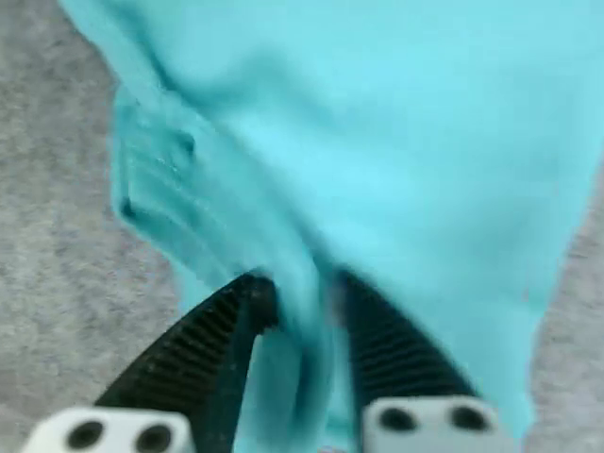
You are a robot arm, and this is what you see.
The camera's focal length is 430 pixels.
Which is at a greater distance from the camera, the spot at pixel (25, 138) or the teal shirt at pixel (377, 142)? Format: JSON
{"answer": "spot at pixel (25, 138)"}

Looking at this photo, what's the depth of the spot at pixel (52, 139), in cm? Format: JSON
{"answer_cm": 15.0}

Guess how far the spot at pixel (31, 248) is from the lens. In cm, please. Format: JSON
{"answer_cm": 17.6}

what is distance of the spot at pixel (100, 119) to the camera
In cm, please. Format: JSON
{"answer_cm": 14.3}

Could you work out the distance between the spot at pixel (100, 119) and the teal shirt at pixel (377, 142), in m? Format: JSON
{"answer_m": 0.092}

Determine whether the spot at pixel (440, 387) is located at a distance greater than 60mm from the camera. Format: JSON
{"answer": true}

